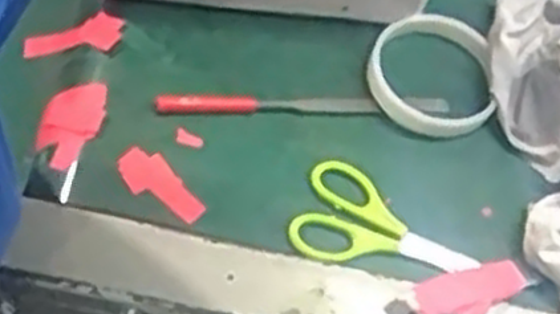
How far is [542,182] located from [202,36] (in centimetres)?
22.8

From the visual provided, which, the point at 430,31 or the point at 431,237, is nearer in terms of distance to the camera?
the point at 431,237

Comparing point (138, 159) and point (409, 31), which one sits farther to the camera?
point (409, 31)

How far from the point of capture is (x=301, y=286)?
0.571m

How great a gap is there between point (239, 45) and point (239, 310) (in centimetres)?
18.0

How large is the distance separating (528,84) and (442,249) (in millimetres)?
122

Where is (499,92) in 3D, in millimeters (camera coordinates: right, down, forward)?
(136, -41, 653)

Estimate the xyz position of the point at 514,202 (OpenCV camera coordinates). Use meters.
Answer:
(0.140, 0.027, 0.632)

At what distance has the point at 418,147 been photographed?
0.638 m

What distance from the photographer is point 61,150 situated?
23.42 inches

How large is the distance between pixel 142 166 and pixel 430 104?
18.7cm

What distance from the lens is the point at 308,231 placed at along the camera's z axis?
1.938 ft

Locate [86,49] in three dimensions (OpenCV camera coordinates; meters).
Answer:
(-0.122, -0.069, 0.635)

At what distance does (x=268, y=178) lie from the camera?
1.995 ft

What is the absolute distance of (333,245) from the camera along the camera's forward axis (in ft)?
1.943

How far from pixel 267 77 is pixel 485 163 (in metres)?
0.144

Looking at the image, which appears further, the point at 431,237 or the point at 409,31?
the point at 409,31

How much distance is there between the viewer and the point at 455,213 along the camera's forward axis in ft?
2.036

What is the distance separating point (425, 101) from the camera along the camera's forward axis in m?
0.647

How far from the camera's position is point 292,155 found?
618 millimetres
